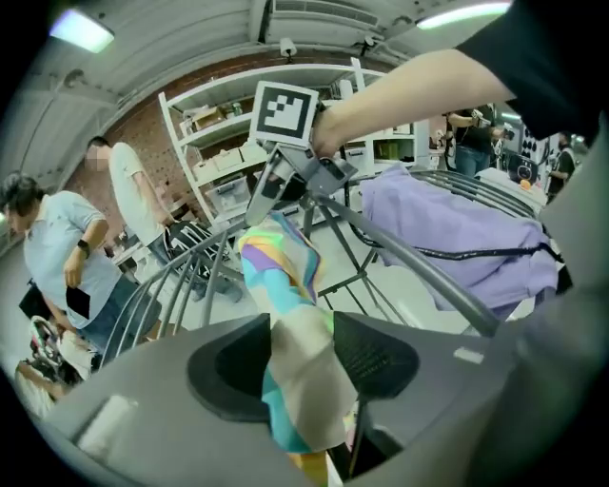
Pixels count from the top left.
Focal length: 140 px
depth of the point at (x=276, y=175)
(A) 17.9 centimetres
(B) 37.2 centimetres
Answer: A
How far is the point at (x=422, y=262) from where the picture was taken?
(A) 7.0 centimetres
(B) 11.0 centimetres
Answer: B
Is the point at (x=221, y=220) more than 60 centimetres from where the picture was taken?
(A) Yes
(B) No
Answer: A
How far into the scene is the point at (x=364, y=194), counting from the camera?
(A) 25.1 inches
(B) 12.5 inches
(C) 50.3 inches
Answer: B
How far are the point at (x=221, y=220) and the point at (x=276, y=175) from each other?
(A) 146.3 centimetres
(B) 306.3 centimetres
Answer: A
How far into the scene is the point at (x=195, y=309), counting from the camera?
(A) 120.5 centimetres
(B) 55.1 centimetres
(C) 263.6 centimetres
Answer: A
